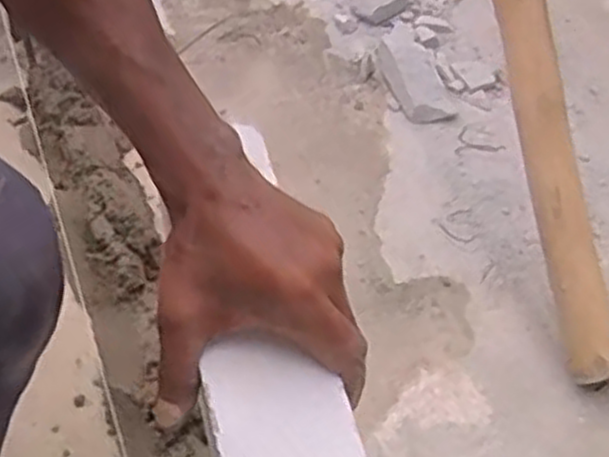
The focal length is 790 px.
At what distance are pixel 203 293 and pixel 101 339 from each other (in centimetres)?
55.2

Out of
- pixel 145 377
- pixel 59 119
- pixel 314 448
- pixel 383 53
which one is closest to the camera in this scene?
pixel 314 448

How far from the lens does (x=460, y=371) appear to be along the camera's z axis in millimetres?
923

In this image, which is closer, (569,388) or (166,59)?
(166,59)

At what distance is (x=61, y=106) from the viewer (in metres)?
1.09

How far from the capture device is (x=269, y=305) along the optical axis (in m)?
0.42

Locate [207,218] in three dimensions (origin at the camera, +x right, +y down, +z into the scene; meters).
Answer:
(-0.052, -0.005, 0.430)

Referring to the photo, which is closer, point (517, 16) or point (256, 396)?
point (256, 396)

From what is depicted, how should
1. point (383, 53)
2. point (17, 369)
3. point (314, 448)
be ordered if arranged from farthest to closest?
point (383, 53) → point (17, 369) → point (314, 448)

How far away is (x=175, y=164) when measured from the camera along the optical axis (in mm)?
434

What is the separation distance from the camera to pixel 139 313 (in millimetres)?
886

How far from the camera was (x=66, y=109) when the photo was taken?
3.566 ft

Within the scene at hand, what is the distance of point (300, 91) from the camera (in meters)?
1.24

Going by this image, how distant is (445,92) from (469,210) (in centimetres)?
23.8

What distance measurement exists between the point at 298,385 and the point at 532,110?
0.57 m

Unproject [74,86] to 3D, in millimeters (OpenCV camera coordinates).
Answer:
(-317, -197, 1111)

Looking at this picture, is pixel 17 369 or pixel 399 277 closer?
pixel 17 369

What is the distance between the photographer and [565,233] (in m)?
0.89

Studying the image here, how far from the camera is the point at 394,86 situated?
1.24 meters

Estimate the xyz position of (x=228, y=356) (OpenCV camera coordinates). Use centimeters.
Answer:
(-4.1, 7.0, 43.9)

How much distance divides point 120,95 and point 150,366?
47.3cm

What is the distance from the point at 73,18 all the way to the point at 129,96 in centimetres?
4.9

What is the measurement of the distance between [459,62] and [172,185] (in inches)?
37.68
